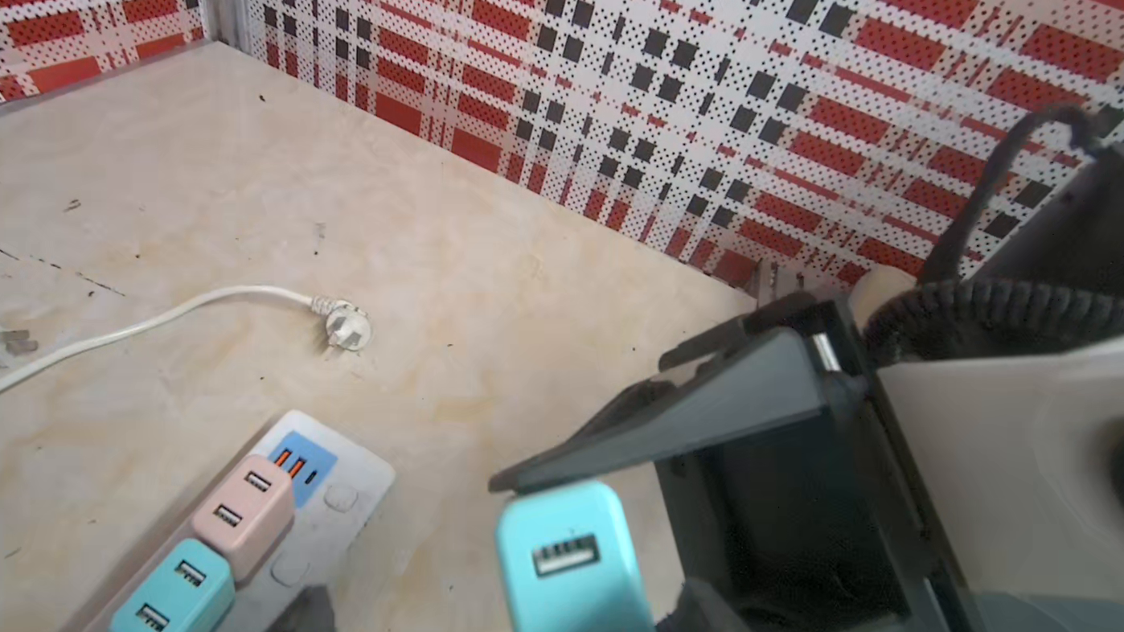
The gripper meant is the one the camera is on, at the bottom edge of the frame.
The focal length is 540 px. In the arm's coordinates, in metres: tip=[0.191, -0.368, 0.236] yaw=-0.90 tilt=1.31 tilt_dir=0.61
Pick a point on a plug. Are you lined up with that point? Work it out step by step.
Plug: pixel (583, 615)
Spot straight below the gripper: (495, 630)
Error right in the image ≈ 0.016 m
Error up in the image ≈ 0.003 m
Image right, in the arm's axes = (cos(yaw), sin(yaw)) = (cos(-0.90), sin(-0.90)) = (0.622, -0.783)
Image up, in the arm's axes = (-sin(yaw), cos(yaw)) = (0.783, 0.622)
Move = error right × image right + error up × image up = 0.016 × (0.622, -0.783) + 0.003 × (0.783, 0.622) = (0.012, -0.011) m
Goal = tip + move = (0.191, -0.368) + (0.012, -0.011) = (0.203, -0.379) m
Distance to move = √(0.012² + (-0.011)²) = 0.016 m
Lined up (within 0.02 m)? 0.016 < 0.02, so yes
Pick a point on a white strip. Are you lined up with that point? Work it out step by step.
White strip: pixel (342, 498)
Spot straight below the gripper: (495, 630)
Error right in the image ≈ -0.050 m
Error up in the image ≈ 0.124 m
Image right, in the arm's axes = (cos(yaw), sin(yaw)) = (cos(-0.90), sin(-0.90)) = (0.622, -0.783)
Image up, in the arm's axes = (-sin(yaw), cos(yaw)) = (0.783, 0.622)
Move = error right × image right + error up × image up = -0.050 × (0.622, -0.783) + 0.124 × (0.783, 0.622) = (0.066, 0.116) m
Goal = tip + move = (0.191, -0.368) + (0.066, 0.116) = (0.257, -0.252) m
Distance to move = √(0.066² + 0.116²) = 0.133 m
Lined up (within 0.02 m)? 0.133 ≥ 0.02, so no
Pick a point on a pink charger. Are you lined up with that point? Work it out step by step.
Pink charger: pixel (241, 515)
Spot straight below the gripper: (495, 630)
Error right in the image ≈ -0.087 m
Error up in the image ≈ 0.087 m
Image right, in the arm's axes = (cos(yaw), sin(yaw)) = (cos(-0.90), sin(-0.90)) = (0.622, -0.783)
Image up, in the arm's axes = (-sin(yaw), cos(yaw)) = (0.783, 0.622)
Move = error right × image right + error up × image up = -0.087 × (0.622, -0.783) + 0.087 × (0.783, 0.622) = (0.014, 0.122) m
Goal = tip + move = (0.191, -0.368) + (0.014, 0.122) = (0.205, -0.246) m
Distance to move = √(0.014² + 0.122²) = 0.123 m
Lined up (within 0.02 m)? 0.123 ≥ 0.02, so no
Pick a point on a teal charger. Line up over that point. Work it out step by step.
Teal charger: pixel (173, 607)
Spot straight below the gripper: (495, 630)
Error right in the image ≈ -0.101 m
Error up in the image ≈ 0.051 m
Image right, in the arm's axes = (cos(yaw), sin(yaw)) = (cos(-0.90), sin(-0.90)) = (0.622, -0.783)
Image up, in the arm's axes = (-sin(yaw), cos(yaw)) = (0.783, 0.622)
Move = error right × image right + error up × image up = -0.101 × (0.622, -0.783) + 0.051 × (0.783, 0.622) = (-0.023, 0.111) m
Goal = tip + move = (0.191, -0.368) + (-0.023, 0.111) = (0.168, -0.257) m
Distance to move = √((-0.023)² + 0.111²) = 0.113 m
Already lined up (within 0.02 m)? 0.113 ≥ 0.02, so no
